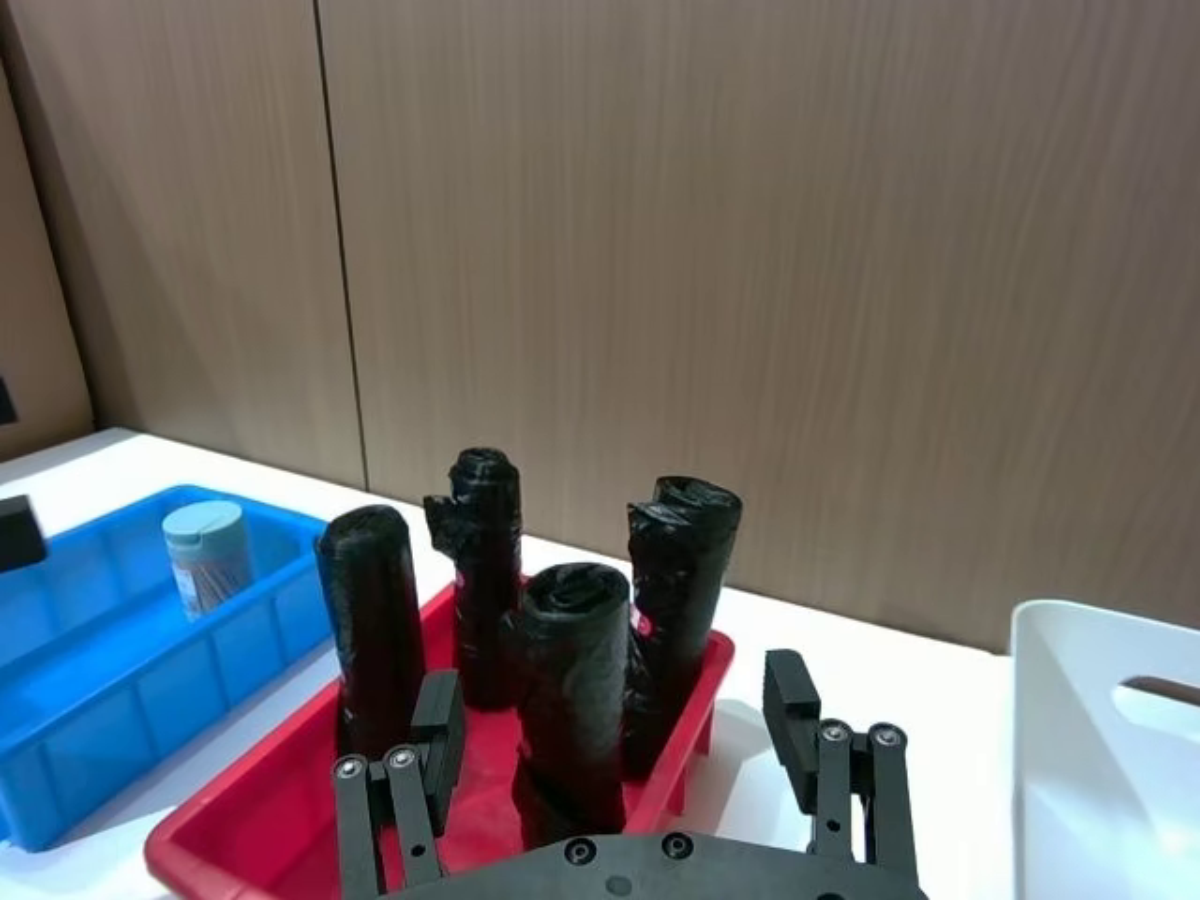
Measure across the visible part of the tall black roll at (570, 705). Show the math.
True span: about 4.2 cm
Edge pixels: (518, 705), (621, 705)
Span in the image = 621 - 518 = 103 px
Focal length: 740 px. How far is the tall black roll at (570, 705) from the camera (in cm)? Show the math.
Depth = focal length * true span / span in the image = 740 * 4.2 / 103 = 30.2 cm
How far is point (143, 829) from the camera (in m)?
0.368
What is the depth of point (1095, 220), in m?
0.414
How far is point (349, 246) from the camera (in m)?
0.644
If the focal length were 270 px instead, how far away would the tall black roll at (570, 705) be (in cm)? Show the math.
Depth = focal length * true span / span in the image = 270 * 4.2 / 103 = 11.0 cm
